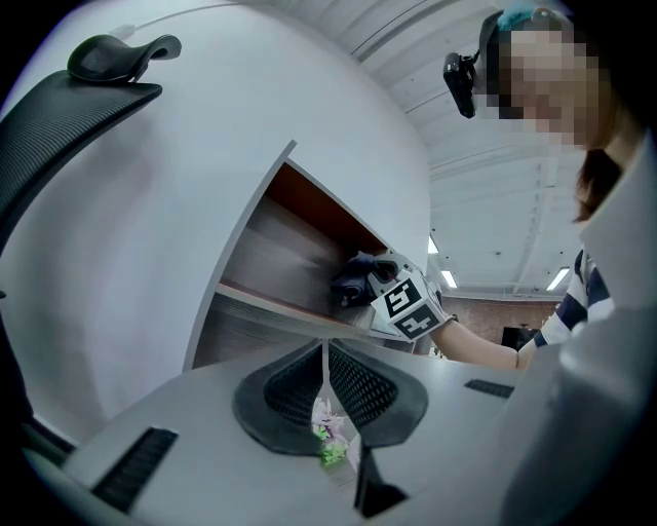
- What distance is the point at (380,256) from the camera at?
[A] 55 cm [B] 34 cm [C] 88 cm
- B
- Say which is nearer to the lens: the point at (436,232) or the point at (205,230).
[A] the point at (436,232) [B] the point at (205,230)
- B
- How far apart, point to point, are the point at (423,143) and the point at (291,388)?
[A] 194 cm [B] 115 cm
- A
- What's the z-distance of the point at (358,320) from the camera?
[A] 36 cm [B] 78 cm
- A
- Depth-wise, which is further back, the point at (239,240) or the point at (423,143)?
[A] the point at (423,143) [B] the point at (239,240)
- A
